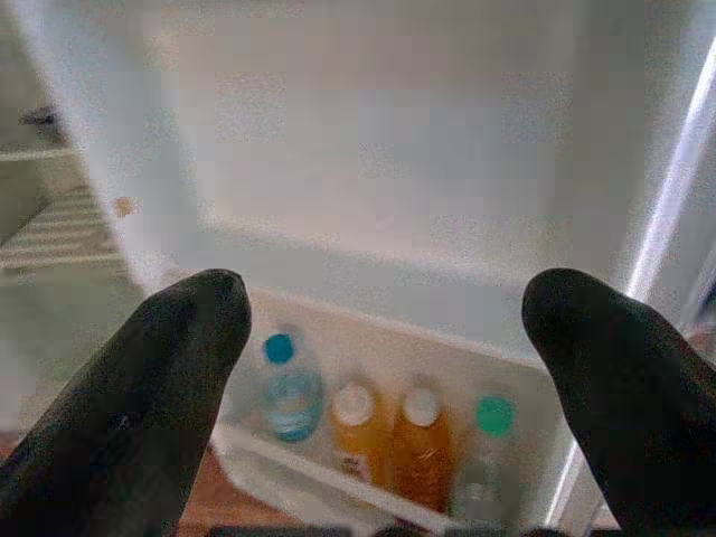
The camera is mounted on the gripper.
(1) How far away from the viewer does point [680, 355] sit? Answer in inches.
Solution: 2.7 inches or so.
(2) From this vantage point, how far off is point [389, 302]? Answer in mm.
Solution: The depth is 284 millimeters.
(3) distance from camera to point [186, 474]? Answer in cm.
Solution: Around 7.2 centimeters.
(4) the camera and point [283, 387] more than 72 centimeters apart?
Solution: Nope.
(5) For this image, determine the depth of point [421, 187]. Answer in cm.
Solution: That's 27.0 centimeters.
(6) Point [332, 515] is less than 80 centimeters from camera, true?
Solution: Yep.
